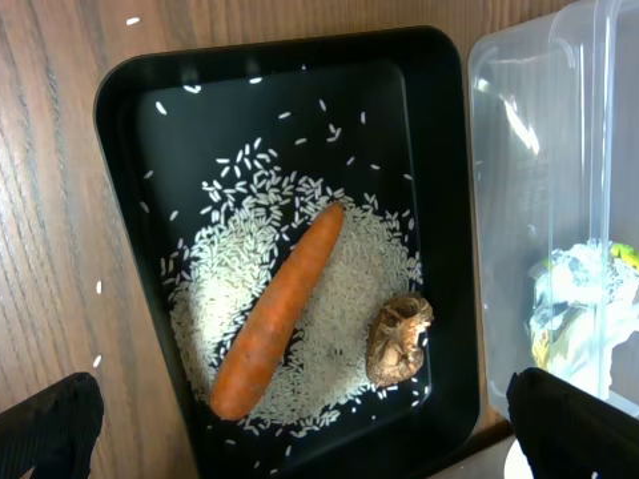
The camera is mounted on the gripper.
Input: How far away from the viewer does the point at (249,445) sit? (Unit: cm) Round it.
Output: 27 centimeters
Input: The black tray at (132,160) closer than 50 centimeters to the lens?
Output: Yes
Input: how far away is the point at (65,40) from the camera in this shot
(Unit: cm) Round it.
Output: 19 centimeters
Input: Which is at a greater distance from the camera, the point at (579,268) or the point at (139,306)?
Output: The point at (579,268)
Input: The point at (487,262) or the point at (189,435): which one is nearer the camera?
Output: The point at (189,435)
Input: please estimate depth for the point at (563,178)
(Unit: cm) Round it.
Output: 34 centimeters
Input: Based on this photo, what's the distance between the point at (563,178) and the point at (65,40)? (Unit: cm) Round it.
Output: 34 centimeters
